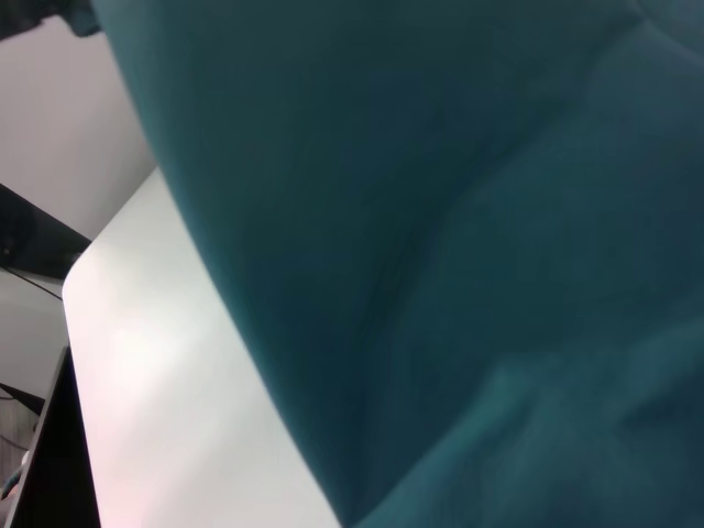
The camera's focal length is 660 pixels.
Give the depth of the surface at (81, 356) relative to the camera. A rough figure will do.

52 cm

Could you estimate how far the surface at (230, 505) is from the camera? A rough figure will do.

33 cm

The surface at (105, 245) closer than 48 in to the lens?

yes

